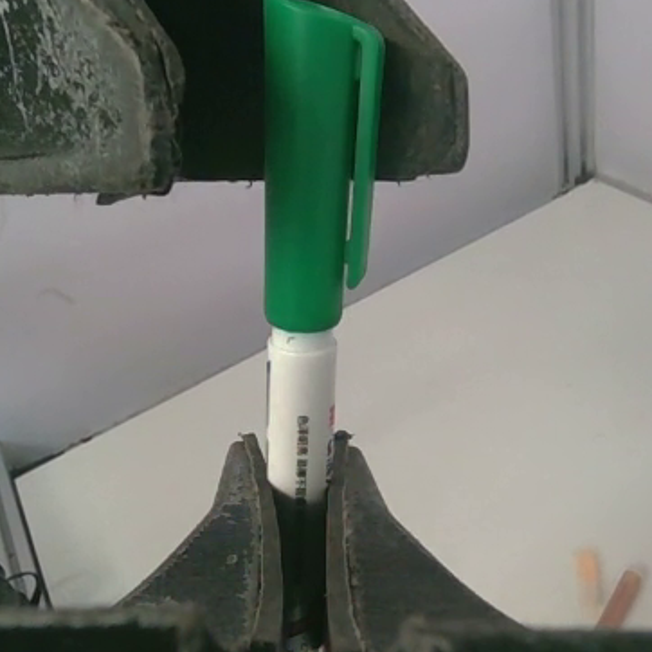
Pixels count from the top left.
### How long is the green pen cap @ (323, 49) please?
4.0 cm

